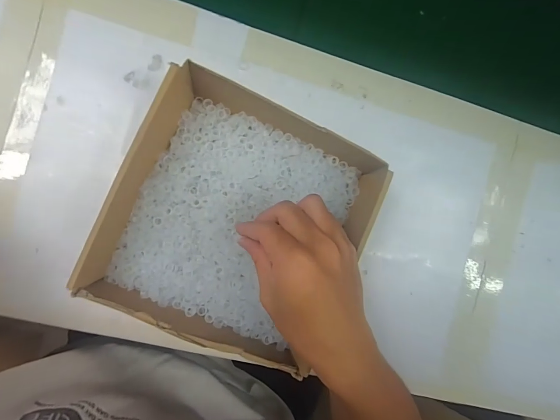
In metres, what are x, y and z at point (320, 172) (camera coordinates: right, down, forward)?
(0.040, -0.037, 0.313)

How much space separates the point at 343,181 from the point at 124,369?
0.971 ft

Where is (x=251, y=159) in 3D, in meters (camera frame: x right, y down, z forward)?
(-0.028, -0.049, 0.304)

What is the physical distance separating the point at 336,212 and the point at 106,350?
0.28 meters

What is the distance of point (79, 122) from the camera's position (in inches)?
12.13

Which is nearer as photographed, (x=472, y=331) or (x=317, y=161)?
(x=317, y=161)

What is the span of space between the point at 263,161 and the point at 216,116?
0.06 metres

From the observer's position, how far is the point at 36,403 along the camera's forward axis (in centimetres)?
22.9

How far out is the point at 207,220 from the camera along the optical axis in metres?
0.30

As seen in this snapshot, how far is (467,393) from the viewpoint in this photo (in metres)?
0.36

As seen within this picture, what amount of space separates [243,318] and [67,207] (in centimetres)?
20.7

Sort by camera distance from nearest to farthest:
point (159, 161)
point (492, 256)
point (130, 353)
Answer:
point (159, 161) → point (130, 353) → point (492, 256)

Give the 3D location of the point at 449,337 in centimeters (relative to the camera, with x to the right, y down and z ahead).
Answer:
(19.7, 14.9, 36.7)

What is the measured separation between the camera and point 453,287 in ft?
1.19

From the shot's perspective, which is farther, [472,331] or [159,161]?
[472,331]

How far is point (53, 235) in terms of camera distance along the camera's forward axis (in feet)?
1.01

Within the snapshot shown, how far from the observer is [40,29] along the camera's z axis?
0.978ft

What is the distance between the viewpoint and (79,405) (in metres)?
0.23

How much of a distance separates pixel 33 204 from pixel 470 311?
472 millimetres

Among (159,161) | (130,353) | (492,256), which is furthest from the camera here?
(492,256)

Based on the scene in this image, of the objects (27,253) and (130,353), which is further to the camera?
(130,353)

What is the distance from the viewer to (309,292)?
0.716 feet

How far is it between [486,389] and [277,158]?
0.35 meters
